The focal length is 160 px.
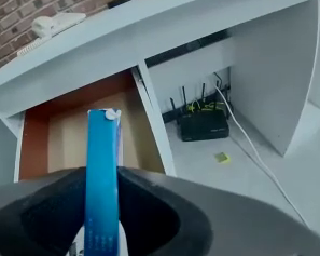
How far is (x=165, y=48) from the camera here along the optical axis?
0.840ft

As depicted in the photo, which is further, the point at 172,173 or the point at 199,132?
the point at 199,132

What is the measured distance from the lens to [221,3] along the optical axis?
230 mm

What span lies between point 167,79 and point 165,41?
55.5 cm

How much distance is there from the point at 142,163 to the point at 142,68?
19.0 centimetres

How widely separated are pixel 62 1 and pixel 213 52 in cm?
74.6

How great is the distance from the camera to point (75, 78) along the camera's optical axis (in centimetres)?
23.3

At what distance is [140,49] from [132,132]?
0.190 m

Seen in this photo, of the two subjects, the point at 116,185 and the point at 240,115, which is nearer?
the point at 116,185

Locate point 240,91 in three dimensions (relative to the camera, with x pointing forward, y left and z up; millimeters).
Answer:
(890, -446, 179)

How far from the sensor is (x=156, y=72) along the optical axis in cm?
75.3

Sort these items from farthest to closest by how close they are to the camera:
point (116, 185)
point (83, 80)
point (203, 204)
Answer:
point (83, 80) > point (116, 185) > point (203, 204)

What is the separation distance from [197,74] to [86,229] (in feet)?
2.737

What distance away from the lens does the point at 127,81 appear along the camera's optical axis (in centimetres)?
38.6

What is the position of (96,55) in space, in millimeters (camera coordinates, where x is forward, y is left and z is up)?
(219, 94, 111)

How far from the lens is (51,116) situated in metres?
0.390

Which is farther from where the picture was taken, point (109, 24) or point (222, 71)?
point (222, 71)

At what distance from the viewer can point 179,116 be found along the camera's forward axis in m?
1.013

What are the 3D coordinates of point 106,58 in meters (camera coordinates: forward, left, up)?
(0.229, 0.081, 0.108)

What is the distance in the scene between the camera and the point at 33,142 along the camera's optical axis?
30.5 centimetres

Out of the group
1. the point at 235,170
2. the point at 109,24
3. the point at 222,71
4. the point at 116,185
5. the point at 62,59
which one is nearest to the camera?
the point at 116,185

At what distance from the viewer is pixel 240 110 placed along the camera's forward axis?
97.8 cm

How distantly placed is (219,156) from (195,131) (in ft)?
0.576
